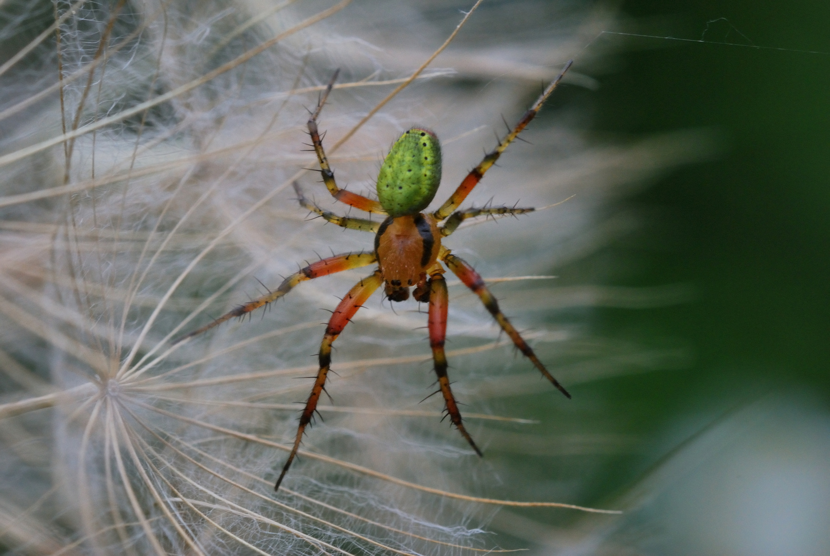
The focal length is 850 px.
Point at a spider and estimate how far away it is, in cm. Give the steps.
Position in the image: (403, 253)
Opposite edges: (276, 489), (572, 61)
Span in the image = √((572 − 276)² + (489 − 61)²) = 520 px
Actual span ≈ 1.7 cm
Depth = focal length × actual span / span in the image = 850 × 1.7 / 520 = 2.8 cm
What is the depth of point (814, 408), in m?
0.036
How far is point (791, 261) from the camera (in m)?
0.038
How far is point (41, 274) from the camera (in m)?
0.028
